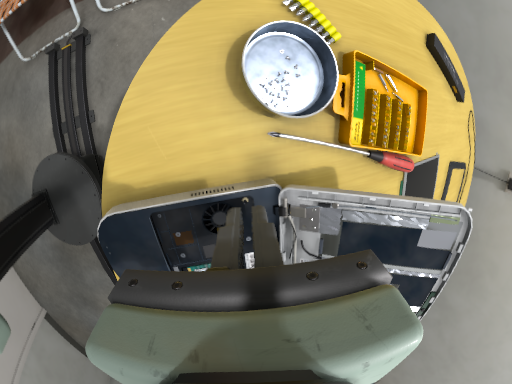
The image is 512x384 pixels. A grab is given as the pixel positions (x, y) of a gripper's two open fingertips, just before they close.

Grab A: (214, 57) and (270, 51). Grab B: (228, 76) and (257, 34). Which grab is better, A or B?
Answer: A

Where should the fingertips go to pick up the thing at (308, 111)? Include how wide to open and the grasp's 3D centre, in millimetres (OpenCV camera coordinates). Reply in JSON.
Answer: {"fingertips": [[302, 98], [314, 122]], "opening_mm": 26, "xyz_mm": [51, -79, 179]}

